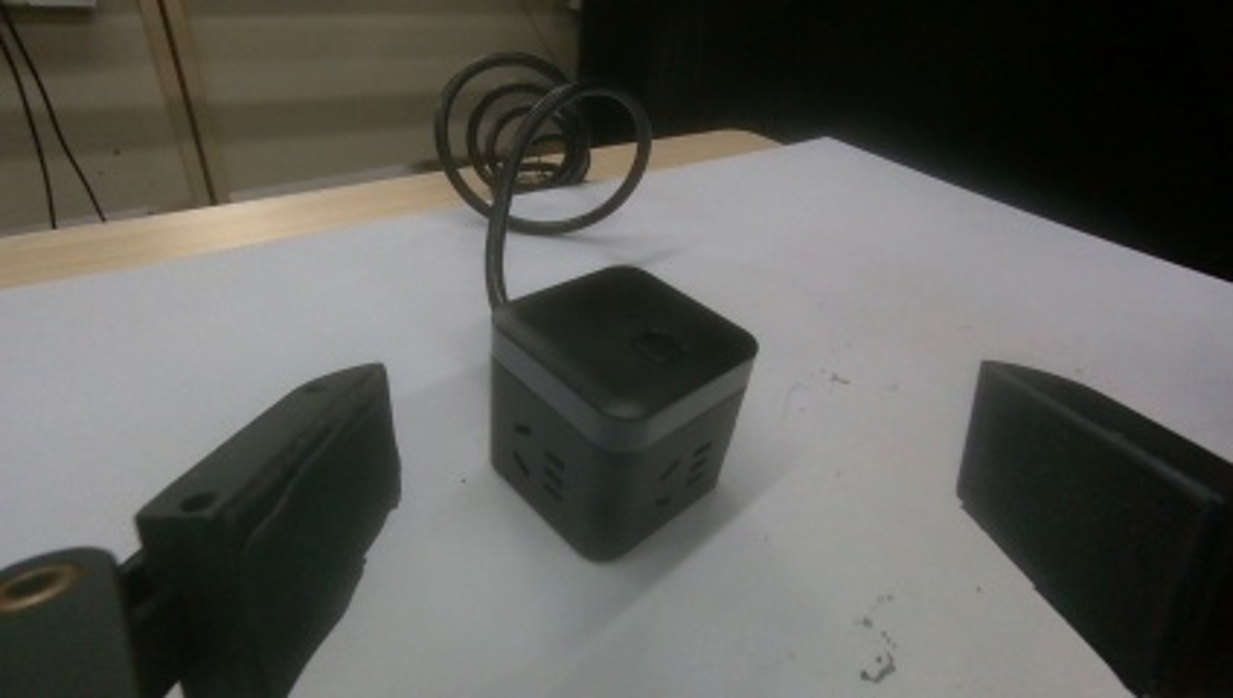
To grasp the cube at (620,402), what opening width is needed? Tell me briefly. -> The real-world width of the cube at (620,402) is close to 2.9 inches.
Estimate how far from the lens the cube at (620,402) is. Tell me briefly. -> The camera sees the cube at (620,402) at a depth of 6.0 inches.
